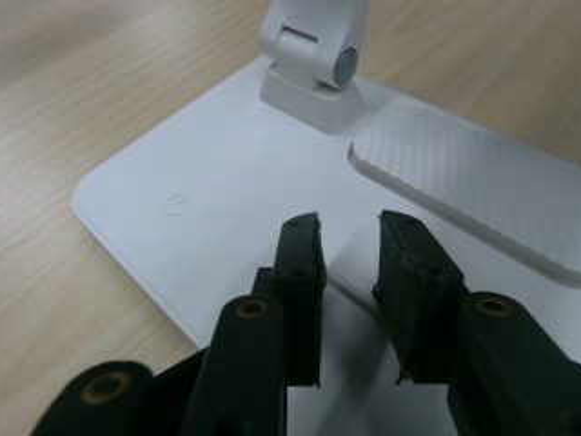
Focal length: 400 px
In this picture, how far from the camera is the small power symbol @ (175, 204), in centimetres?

Around 14 centimetres

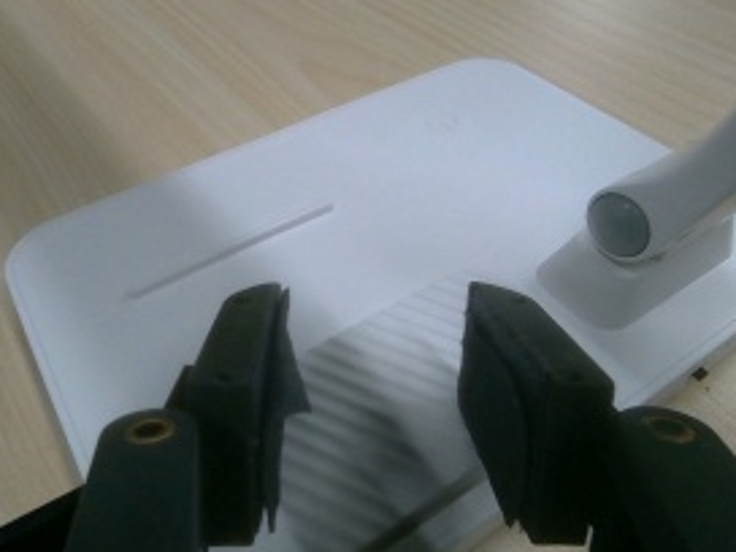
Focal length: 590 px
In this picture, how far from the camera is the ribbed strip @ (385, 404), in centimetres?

Around 11 centimetres

